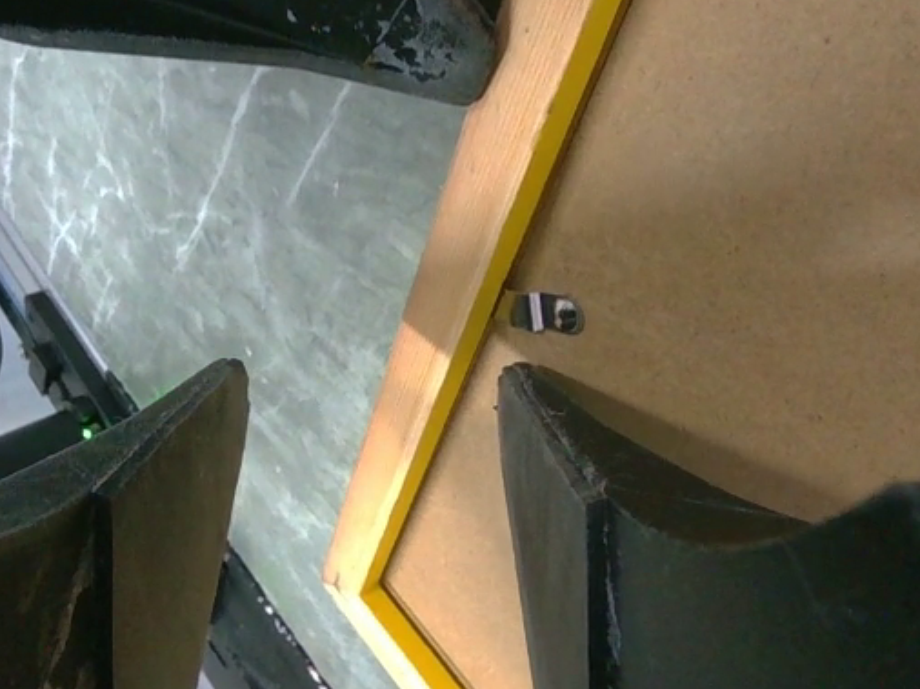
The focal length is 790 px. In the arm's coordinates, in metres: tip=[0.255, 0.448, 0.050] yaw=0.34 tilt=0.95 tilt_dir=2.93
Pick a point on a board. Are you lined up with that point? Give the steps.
Board: pixel (891, 120)
Spot straight below the gripper: (430, 352)
Offset right in the picture ≈ 0.068 m
Offset up in the picture ≈ 0.058 m
Picture right, in the arm's axes = (cos(yaw), sin(yaw)) = (cos(0.34), sin(0.34)) = (0.943, 0.333)
Picture up, in the arm's axes = (-sin(yaw), cos(yaw)) = (-0.333, 0.943)
Move = offset right × picture right + offset up × picture up = 0.068 × (0.943, 0.333) + 0.058 × (-0.333, 0.943) = (0.045, 0.077) m
Target = tip + move = (0.255, 0.448) + (0.045, 0.077) = (0.300, 0.525) m
Distance to move = √(0.045² + 0.077²) = 0.089 m
Lined up (within 0.02 m)? 0.089 ≥ 0.02, so no
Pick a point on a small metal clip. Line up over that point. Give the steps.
Small metal clip: pixel (550, 313)
Spot straight below the gripper: (430, 352)
Offset right in the picture ≈ 0.021 m
Offset up in the picture ≈ 0.014 m
Picture right, in the arm's axes = (cos(yaw), sin(yaw)) = (cos(0.34), sin(0.34)) = (0.943, 0.333)
Picture up, in the arm's axes = (-sin(yaw), cos(yaw)) = (-0.333, 0.943)
Move = offset right × picture right + offset up × picture up = 0.021 × (0.943, 0.333) + 0.014 × (-0.333, 0.943) = (0.015, 0.020) m
Target = tip + move = (0.255, 0.448) + (0.015, 0.020) = (0.270, 0.468) m
Distance to move = √(0.015² + 0.020²) = 0.025 m
Lined up before moving (within 0.02 m)? 0.025 ≥ 0.02, so no
